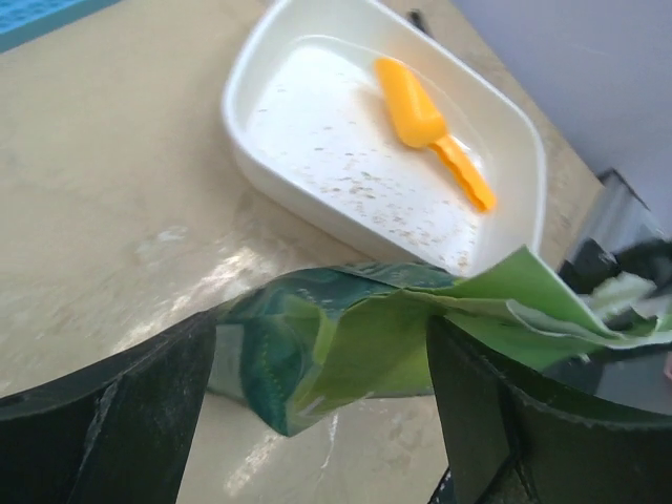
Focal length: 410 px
Q1. Of the two, the surface at (294,214) and the surface at (462,468), which one is farther back?
A1. surface at (294,214)

Q2. How far away from the viewer does the surface at (218,59) sit (centimetres)? Digits only.
A2. 44.3

Q3. dist the surface at (260,98) to the surface at (218,59) (centimetres)? Digits only.
A3. 6.3

Q4. Figure out whether the surface at (263,145) or the surface at (399,186) is nearer the camera.
A4. surface at (263,145)

Q5. I want to know how far the surface at (260,98) is from the camera. Answer in centimetres. Digits only.
A5. 44.3

Q6. Need depth of the surface at (434,60) from the camera. Answer in centimetres. Digits only.
A6. 48.6

Q7. In three-dimensional space, how far apart are the surface at (399,186) and the surface at (263,145) (centimetres)? Digits only.
A7. 16.7

